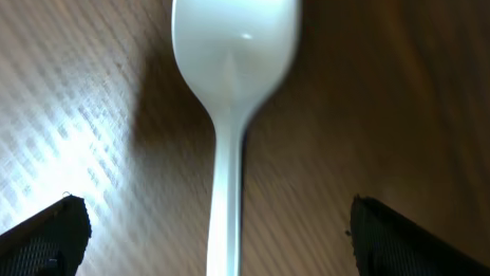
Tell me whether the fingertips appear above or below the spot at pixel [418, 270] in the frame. Above.
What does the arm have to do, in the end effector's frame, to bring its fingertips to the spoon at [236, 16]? Right by 0.007m; up by 0.046m; forward by 0.041m.
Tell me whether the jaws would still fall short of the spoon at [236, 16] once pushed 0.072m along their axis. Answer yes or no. No.
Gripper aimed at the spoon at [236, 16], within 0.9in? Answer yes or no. No.
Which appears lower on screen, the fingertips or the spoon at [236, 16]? The fingertips.
